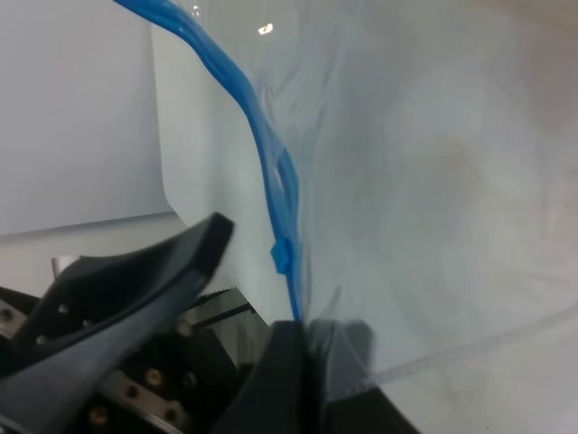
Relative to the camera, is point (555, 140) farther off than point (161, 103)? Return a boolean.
false
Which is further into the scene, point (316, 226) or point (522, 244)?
point (316, 226)
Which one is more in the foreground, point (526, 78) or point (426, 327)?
point (526, 78)
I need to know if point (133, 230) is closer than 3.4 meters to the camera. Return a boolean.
true
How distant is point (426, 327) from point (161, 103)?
0.598 meters
